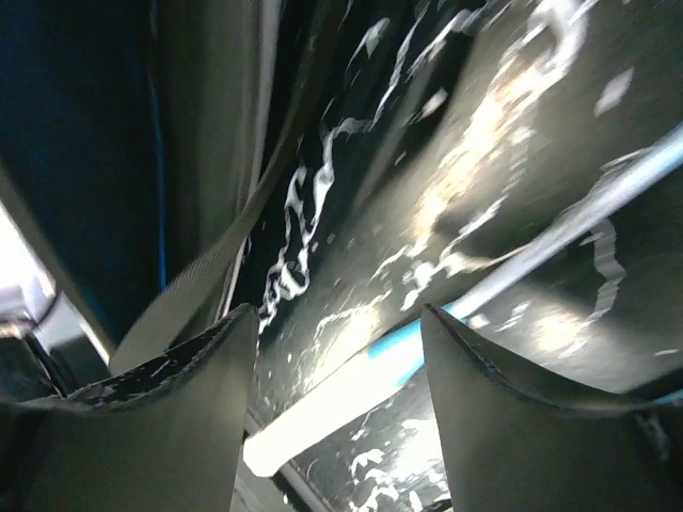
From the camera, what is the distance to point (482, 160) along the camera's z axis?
0.511ft

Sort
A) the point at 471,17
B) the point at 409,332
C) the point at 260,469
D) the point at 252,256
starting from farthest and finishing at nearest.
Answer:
the point at 260,469 → the point at 252,256 → the point at 409,332 → the point at 471,17

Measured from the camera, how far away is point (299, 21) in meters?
0.188

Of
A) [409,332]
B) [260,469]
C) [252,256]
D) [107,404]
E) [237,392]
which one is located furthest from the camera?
[260,469]

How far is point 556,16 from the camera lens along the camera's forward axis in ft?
0.423

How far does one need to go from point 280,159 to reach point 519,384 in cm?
16.6

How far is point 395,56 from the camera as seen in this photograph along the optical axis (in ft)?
0.541

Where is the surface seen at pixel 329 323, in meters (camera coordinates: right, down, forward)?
(-0.009, 0.035, 0.235)

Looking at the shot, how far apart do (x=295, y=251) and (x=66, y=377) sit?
25.0 centimetres

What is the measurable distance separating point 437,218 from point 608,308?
7.1cm

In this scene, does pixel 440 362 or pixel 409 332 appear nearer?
pixel 440 362

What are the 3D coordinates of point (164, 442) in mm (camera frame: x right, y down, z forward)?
(-32, 32, 73)

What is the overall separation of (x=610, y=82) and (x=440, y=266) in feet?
0.289

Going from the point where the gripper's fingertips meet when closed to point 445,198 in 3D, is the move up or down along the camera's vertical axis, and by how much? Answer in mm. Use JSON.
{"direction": "up", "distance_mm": 44}

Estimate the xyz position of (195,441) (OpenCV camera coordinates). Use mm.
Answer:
(-32, 38, 87)

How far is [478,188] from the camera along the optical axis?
160 millimetres

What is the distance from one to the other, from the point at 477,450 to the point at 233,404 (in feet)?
0.215

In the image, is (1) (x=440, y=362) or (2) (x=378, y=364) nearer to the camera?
(1) (x=440, y=362)

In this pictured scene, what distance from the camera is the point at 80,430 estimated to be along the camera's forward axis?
50mm

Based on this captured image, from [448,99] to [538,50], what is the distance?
34 millimetres

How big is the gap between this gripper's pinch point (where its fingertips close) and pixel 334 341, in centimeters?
9.1

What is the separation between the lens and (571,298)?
0.151 m

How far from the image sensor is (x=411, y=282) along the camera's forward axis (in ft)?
0.629

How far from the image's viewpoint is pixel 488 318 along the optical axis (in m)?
0.173

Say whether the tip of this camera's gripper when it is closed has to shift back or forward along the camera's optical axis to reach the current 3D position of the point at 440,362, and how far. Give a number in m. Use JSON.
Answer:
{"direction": "back", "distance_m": 0.026}

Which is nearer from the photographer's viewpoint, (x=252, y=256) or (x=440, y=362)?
(x=440, y=362)

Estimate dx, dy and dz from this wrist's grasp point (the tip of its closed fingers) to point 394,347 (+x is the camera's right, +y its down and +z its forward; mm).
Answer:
(23, 18, 30)
